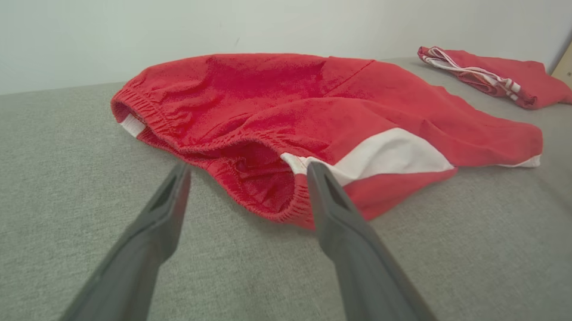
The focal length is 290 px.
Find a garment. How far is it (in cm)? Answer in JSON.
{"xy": [317, 109], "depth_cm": 22.0}
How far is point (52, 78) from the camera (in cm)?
50.0
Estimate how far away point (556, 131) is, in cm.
35.3
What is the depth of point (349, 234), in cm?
8.0
